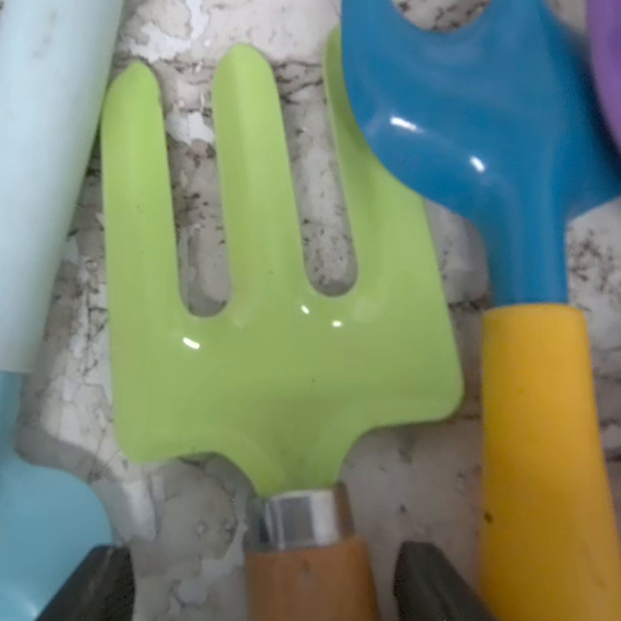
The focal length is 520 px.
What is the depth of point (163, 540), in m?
0.107
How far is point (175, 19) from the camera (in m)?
0.132
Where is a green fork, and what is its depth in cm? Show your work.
Location: (262, 383)
Edge pixels: (114, 408), (462, 385)
Size in pixels = sqrt((462 - 114)^2 + (408 - 385)^2) = 349 px
Real size ≈ 6.8 cm
Depth = focal length * real size / size in pixels = 520 * 6.8 / 349 = 10.1 cm
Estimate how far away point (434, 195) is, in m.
0.104
